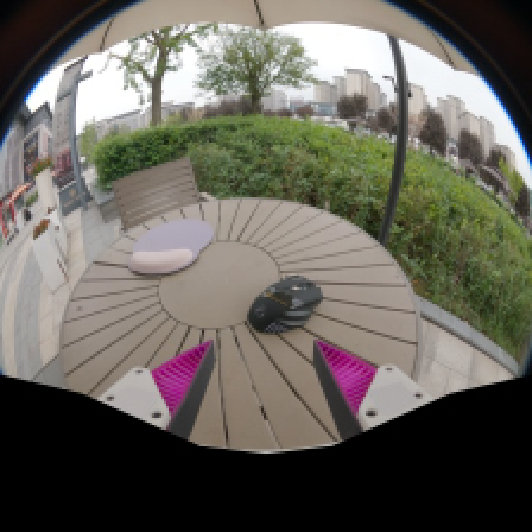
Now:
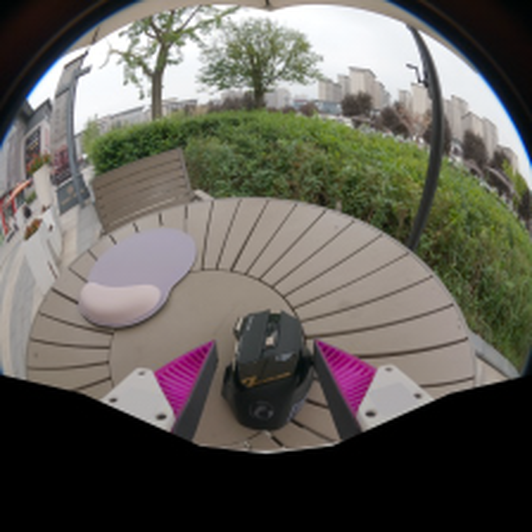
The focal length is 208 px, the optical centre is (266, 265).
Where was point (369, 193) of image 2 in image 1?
[353, 193]
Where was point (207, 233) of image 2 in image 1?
[220, 221]
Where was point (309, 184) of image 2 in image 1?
[300, 186]
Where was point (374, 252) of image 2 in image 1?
[333, 230]
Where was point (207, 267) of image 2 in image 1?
[221, 239]
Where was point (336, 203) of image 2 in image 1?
[324, 202]
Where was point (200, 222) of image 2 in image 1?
[213, 214]
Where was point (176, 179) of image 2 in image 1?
[185, 183]
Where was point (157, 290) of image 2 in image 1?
[190, 251]
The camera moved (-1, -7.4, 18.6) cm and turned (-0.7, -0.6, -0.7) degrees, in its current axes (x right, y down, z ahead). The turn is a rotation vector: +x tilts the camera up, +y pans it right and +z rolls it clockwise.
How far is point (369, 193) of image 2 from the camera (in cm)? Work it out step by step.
Same point in image 1: (353, 193)
Lens distortion: too large to triangulate
Depth by eye ≈ 131.0 cm
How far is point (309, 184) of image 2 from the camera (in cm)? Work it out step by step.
Same point in image 1: (300, 186)
Lens distortion: too large to triangulate
Depth by eye ≈ 167.7 cm
